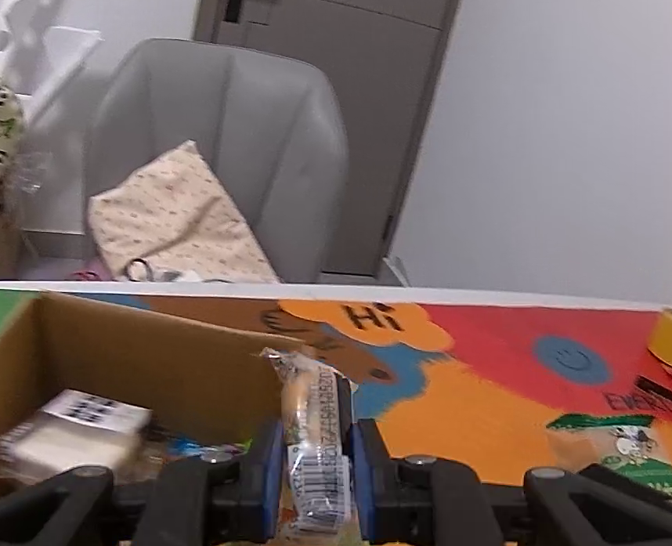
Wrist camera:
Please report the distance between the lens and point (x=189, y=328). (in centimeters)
29.9 cm

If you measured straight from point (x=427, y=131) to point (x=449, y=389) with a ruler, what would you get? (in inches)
68.9 in

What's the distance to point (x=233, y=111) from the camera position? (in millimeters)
1063 mm

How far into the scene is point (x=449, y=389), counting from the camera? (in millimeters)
487 mm

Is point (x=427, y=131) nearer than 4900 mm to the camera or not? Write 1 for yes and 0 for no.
1

